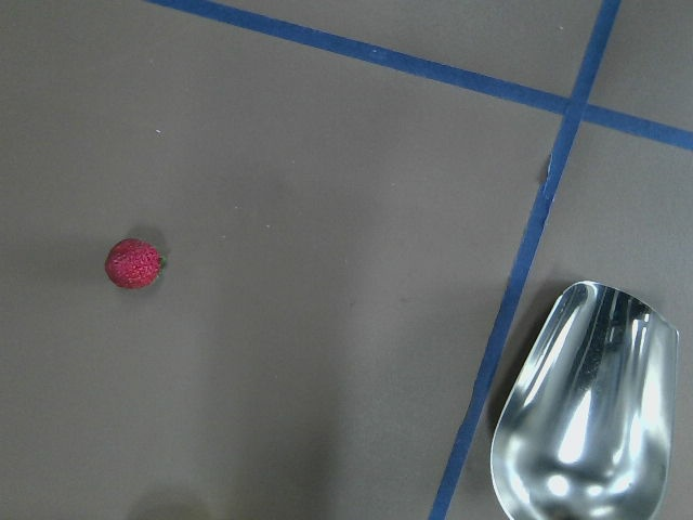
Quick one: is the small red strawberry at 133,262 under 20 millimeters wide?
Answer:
no
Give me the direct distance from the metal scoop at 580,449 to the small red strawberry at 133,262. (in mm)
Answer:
286 millimeters
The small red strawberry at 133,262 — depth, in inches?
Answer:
11.9 inches
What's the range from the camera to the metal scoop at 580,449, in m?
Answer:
0.290 meters
